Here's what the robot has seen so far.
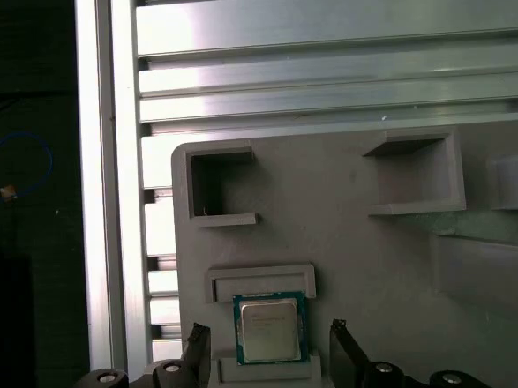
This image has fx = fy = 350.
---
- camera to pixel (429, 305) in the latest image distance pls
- 0.192 m
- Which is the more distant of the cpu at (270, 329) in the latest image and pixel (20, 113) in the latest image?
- pixel (20, 113) in the latest image
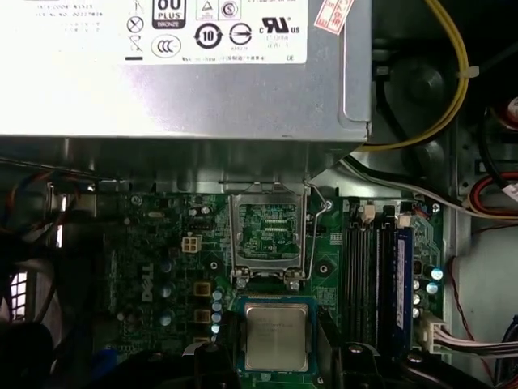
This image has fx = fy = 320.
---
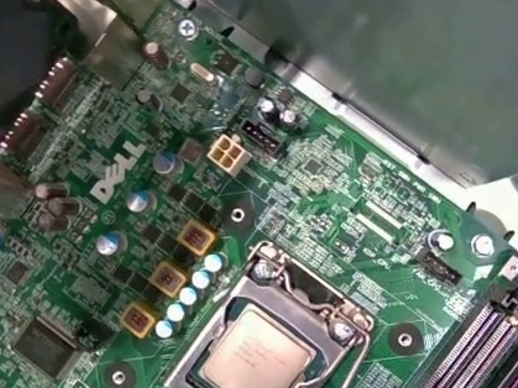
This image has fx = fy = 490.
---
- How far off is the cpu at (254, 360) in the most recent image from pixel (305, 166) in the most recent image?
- 0.072 m
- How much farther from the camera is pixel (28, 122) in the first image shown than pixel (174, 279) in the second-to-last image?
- 0.856 m
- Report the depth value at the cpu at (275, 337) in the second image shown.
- 0.151 m
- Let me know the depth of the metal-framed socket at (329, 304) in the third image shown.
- 0.172 m
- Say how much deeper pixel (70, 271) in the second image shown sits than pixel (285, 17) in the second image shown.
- 0.077 m
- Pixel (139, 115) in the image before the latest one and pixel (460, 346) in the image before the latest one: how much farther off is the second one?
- 0.097 m
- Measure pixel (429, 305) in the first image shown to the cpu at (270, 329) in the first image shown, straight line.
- 0.090 m
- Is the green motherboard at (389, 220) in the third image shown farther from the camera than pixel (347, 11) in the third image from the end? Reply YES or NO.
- NO
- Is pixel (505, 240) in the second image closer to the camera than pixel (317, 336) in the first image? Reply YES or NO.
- NO
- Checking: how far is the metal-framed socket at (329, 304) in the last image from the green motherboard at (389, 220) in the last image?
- 0.037 m
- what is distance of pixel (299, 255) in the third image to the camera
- 0.176 m
